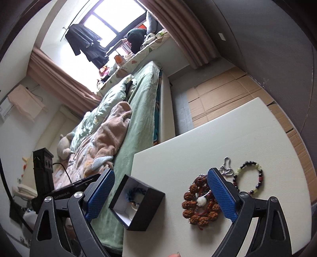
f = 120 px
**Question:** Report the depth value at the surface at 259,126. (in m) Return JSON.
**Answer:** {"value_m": 0.197}

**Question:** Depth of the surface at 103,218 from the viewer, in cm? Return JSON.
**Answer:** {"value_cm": 33.6}

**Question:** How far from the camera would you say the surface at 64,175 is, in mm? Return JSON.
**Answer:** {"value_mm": 1024}

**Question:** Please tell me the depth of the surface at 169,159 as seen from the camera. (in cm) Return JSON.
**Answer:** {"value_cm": 32.4}

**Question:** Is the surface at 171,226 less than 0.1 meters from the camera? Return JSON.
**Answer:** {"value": false}

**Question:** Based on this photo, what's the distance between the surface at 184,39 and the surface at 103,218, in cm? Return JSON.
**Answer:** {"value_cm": 166.0}

